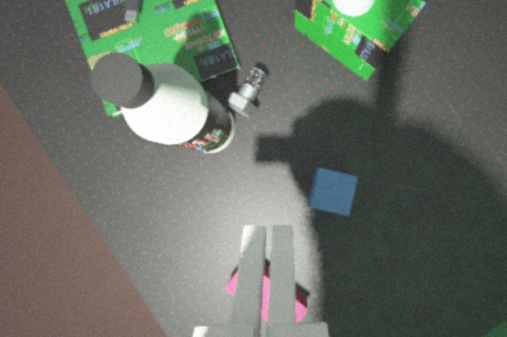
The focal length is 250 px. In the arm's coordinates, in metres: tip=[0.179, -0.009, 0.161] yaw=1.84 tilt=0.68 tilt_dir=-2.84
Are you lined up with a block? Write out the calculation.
Block: pixel (332, 191)
Going straight down, the gripper lands at: (282, 199)
Gap right in the image ≈ 0.054 m
Gap up in the image ≈ 0.012 m
Image right, in the arm's axes = (cos(yaw), sin(yaw)) = (cos(1.84), sin(1.84)) = (-0.266, 0.964)
Image up, in the arm's axes = (-sin(yaw), cos(yaw)) = (-0.964, -0.266)
Move = gap right * image right + gap up * image up = 0.054 * (-0.266, 0.964) + 0.012 * (-0.964, -0.266) = (-0.026, 0.049) m
Goal = tip + move = (0.179, -0.009) + (-0.026, 0.049) = (0.153, 0.040) m
Length of the move = sqrt((-0.026)^2 + 0.049^2) = 0.055 m
Lined up (within 0.02 m)? 0.055 >= 0.02, so no
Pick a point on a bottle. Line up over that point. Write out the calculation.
Bottle: pixel (164, 103)
Going straight down, the gripper lands at: (282, 199)
Gap right in the image ≈ -0.072 m
Gap up in the image ≈ 0.081 m
Image right, in the arm's axes = (cos(yaw), sin(yaw)) = (cos(1.84), sin(1.84)) = (-0.266, 0.964)
Image up, in the arm's axes = (-sin(yaw), cos(yaw)) = (-0.964, -0.266)
Move = gap right * image right + gap up * image up = -0.072 * (-0.266, 0.964) + 0.081 * (-0.964, -0.266) = (-0.059, -0.091) m
Goal = tip + move = (0.179, -0.009) + (-0.059, -0.091) = (0.120, -0.100) m
Length of the move = sqrt((-0.059)^2 + (-0.091)^2) = 0.108 m
Lined up before the move (within 0.02 m)? 0.108 >= 0.02, so no
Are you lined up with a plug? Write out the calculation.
Plug: pixel (133, 1)
Going straight down, the gripper lands at: (282, 199)
Gap right in the image ≈ -0.165 m
Gap up in the image ≈ 0.231 m
Image right, in the arm's axes = (cos(yaw), sin(yaw)) = (cos(1.84), sin(1.84)) = (-0.266, 0.964)
Image up, in the arm's axes = (-sin(yaw), cos(yaw)) = (-0.964, -0.266)
Move = gap right * image right + gap up * image up = -0.165 * (-0.266, 0.964) + 0.231 * (-0.964, -0.266) = (-0.179, -0.221) m
Goal = tip + move = (0.179, -0.009) + (-0.179, -0.221) = (0.000, -0.230) m
Length of the move = sqrt((-0.179)^2 + (-0.221)^2) = 0.284 m
Lined up (within 0.02 m)? 0.284 >= 0.02, so no
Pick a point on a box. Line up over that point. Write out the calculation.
Box: pixel (353, 31)
Going straight down, the gripper lands at: (282, 199)
Gap right in the image ≈ 0.073 m
Gap up in the image ≈ 0.166 m
Image right, in the arm's axes = (cos(yaw), sin(yaw)) = (cos(1.84), sin(1.84)) = (-0.266, 0.964)
Image up, in the arm's axes = (-sin(yaw), cos(yaw)) = (-0.964, -0.266)
Move = gap right * image right + gap up * image up = 0.073 * (-0.266, 0.964) + 0.166 * (-0.964, -0.266) = (-0.179, 0.026) m
Goal = tip + move = (0.179, -0.009) + (-0.179, 0.026) = (0.000, 0.017) m
Length of the move = sqrt((-0.179)^2 + 0.026^2) = 0.181 m
Lined up before the move (within 0.02 m)? 0.181 >= 0.02, so no
